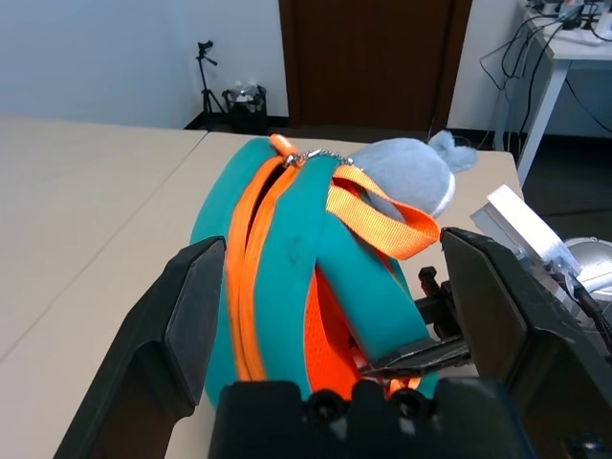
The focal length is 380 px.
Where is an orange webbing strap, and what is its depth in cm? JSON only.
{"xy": [400, 239], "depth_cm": 22.0}
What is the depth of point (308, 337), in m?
0.195
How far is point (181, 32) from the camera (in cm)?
218.1
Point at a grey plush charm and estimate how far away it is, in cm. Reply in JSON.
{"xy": [413, 171], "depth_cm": 26.9}
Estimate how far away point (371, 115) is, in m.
2.315
